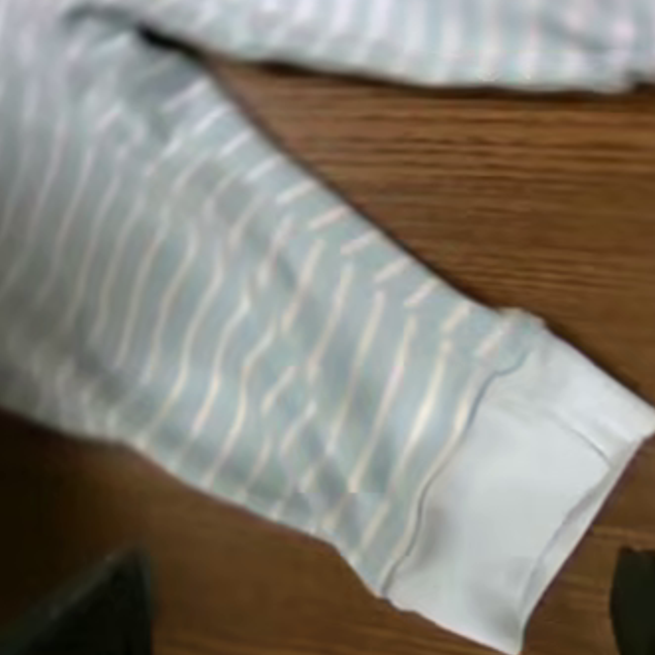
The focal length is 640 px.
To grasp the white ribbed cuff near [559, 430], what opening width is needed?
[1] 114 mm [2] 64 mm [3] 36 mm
3
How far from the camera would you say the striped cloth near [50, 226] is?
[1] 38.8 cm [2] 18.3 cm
2
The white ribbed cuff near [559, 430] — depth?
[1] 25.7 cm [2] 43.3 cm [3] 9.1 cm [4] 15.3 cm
4
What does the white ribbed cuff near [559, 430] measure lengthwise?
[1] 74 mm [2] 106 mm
1
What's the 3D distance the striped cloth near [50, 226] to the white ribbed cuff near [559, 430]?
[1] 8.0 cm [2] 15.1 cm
2
